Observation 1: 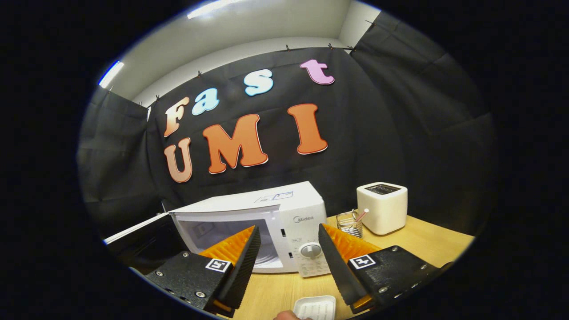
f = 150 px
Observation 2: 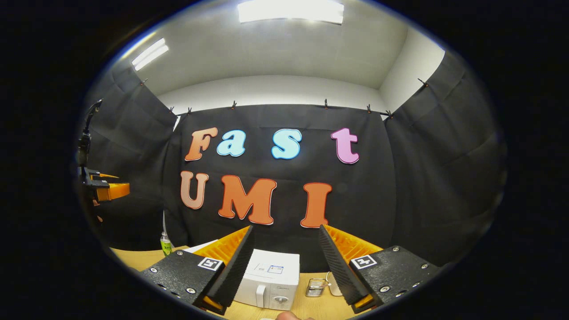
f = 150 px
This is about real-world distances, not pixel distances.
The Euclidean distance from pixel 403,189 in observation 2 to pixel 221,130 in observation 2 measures 132 centimeters.
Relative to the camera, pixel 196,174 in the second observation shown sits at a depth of 83 centimeters.
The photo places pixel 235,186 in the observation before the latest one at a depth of 68 centimeters.
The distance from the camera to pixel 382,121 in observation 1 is 63 centimeters.
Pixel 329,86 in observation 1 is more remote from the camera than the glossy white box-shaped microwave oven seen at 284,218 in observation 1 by 44 centimeters.
